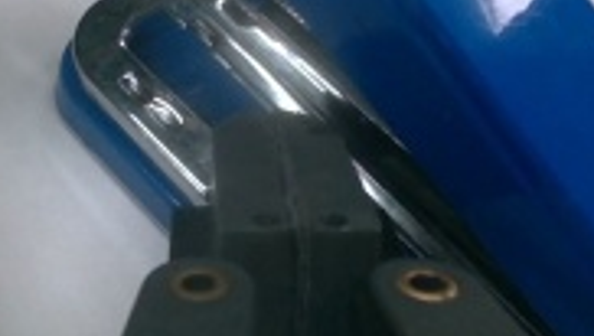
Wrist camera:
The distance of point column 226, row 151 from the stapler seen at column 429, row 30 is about 3 cm.
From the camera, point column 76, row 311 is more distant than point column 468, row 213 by 3 cm.
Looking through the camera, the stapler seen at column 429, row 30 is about 8 cm away.
